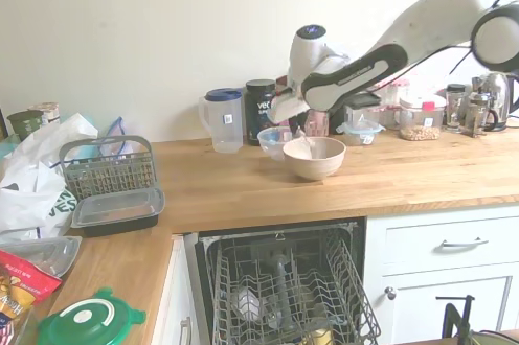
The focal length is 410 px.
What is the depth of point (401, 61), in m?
0.781
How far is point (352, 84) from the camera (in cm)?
84.9
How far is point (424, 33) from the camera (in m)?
0.757
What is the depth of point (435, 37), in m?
0.753
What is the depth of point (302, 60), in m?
0.953
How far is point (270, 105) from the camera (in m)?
1.041
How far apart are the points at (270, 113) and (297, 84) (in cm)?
10.8
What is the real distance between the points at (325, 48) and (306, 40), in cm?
5.0
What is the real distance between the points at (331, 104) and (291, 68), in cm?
16.9
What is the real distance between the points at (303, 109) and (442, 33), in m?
0.432
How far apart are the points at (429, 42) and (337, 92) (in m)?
0.200
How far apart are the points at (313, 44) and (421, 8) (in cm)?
24.1
